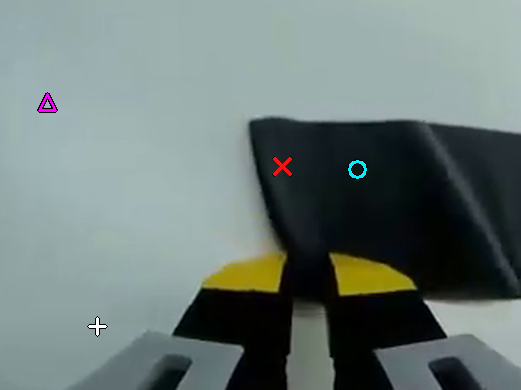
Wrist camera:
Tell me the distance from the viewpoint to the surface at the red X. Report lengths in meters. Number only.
0.152
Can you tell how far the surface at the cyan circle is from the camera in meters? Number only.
0.155
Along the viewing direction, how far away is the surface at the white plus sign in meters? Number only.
0.113
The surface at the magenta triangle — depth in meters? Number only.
0.156
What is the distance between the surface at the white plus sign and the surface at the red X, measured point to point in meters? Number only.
0.103
